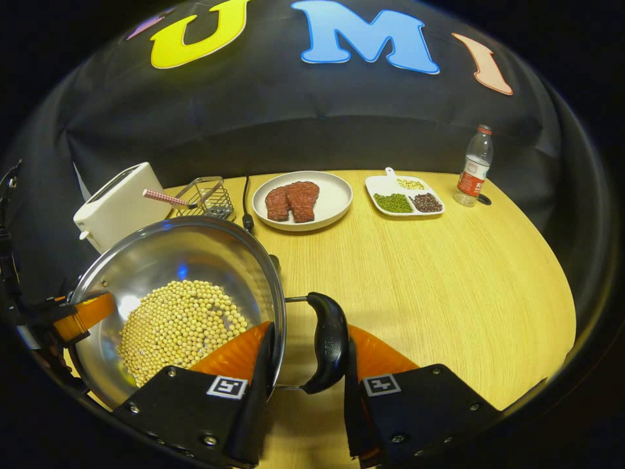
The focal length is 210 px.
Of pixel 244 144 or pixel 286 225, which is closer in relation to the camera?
pixel 286 225

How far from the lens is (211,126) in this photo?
0.444 metres

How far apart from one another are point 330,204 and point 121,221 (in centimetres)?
43.2

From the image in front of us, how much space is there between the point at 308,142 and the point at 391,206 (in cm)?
28.0

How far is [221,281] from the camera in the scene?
207 millimetres

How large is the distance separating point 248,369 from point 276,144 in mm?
547

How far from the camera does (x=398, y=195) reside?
43.0cm

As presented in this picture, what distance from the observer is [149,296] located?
0.196 m

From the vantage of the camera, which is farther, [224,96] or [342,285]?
[224,96]

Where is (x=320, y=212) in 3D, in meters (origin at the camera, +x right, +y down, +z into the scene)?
(0.017, -0.051, 0.417)

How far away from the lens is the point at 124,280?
18.7cm

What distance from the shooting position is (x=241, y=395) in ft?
0.173

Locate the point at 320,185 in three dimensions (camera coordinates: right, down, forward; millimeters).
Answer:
(20, -133, 489)

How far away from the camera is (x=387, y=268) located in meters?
0.305

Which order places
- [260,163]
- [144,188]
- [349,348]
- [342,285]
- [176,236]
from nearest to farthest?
[349,348]
[176,236]
[342,285]
[144,188]
[260,163]

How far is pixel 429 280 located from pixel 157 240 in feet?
1.244

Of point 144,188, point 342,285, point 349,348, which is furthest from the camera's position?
point 144,188

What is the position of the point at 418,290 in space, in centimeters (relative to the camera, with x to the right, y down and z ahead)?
(15.5, 9.0, 26.6)

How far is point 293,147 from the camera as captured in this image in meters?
0.507

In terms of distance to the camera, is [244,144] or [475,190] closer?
[475,190]

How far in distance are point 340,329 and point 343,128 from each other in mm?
511

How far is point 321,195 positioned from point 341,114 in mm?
239

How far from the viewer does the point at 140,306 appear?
18.4 centimetres
